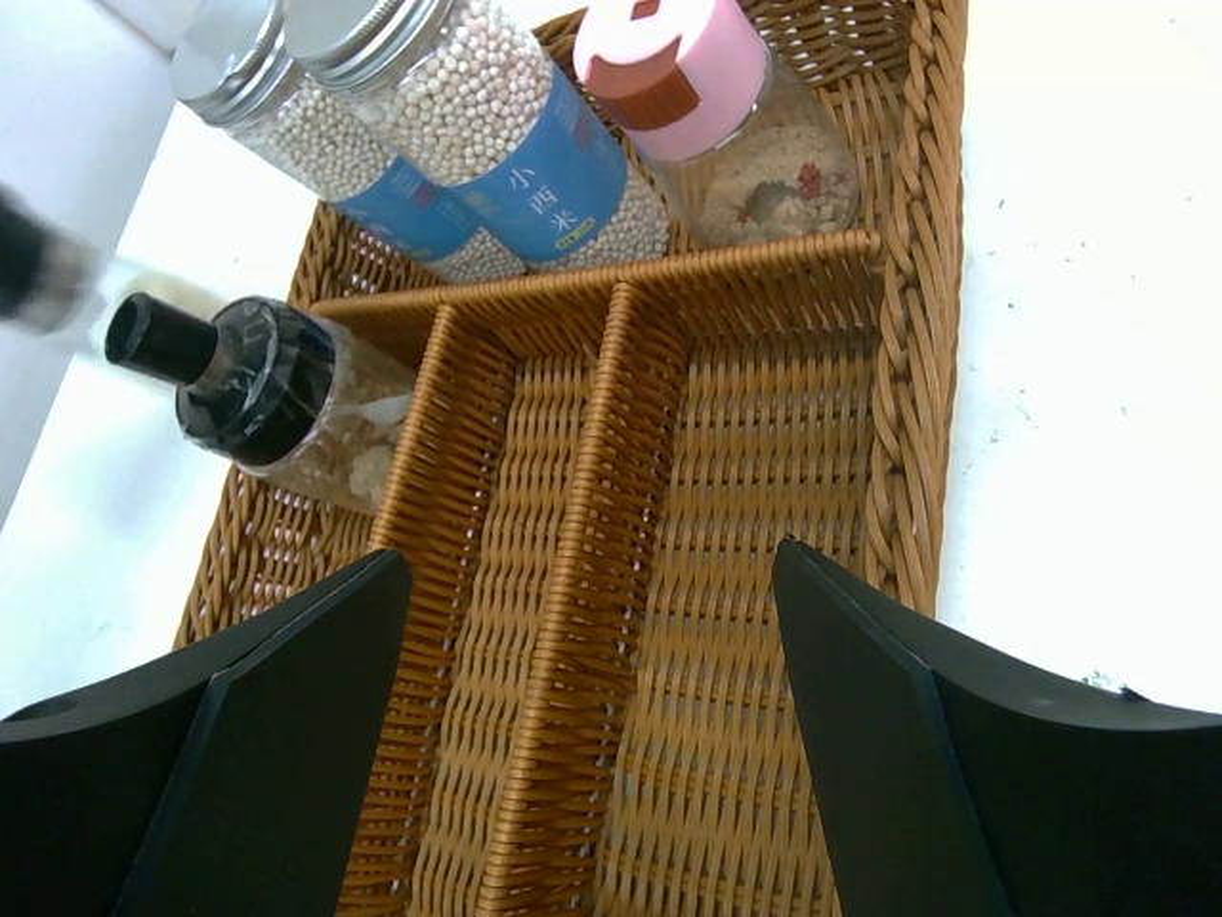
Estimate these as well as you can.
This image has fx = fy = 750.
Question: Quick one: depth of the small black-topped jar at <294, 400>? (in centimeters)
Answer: About 25.5 cm

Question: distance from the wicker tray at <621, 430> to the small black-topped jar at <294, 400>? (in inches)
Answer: About 4.4 in

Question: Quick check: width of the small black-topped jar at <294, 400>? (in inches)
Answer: About 2.2 in

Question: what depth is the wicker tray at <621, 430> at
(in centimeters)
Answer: About 25.1 cm

